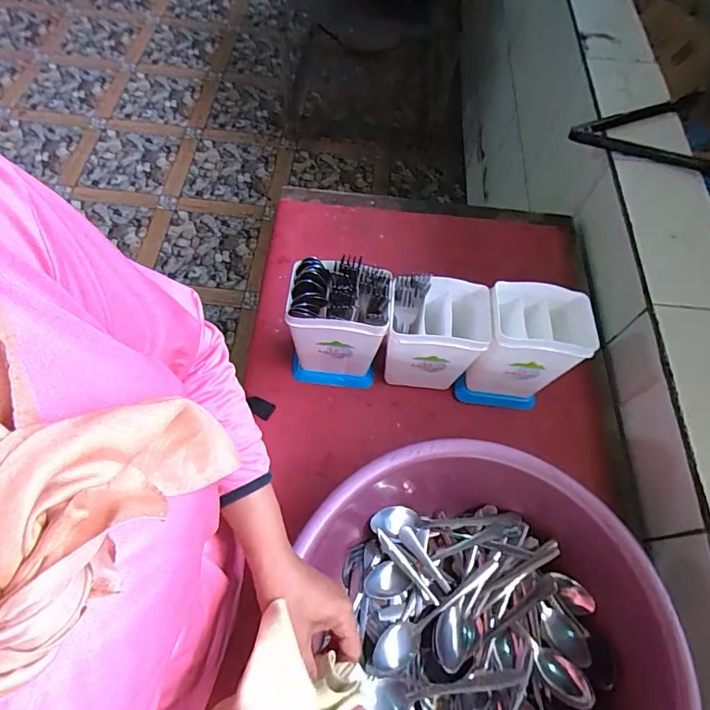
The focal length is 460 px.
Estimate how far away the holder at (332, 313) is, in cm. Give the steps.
Opposite edges: (343, 256), (343, 386)
Physical size ≈ 17.3 cm
Size in the image = 386 − 256 = 130 px
Distance from the camera = focal length × physical size ÷ size in the image = 460 × 17.3 ÷ 130 = 61.2 cm
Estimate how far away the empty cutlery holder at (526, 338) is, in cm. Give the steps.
Opposite edges: (458, 400), (587, 296)
Physical size ≈ 22.8 cm
Size in the image = √((587 − 458)² + (400 − 296)²) = 166 px
Distance from the camera = focal length × physical size ÷ size in the image = 460 × 22.8 ÷ 166 = 63.2 cm
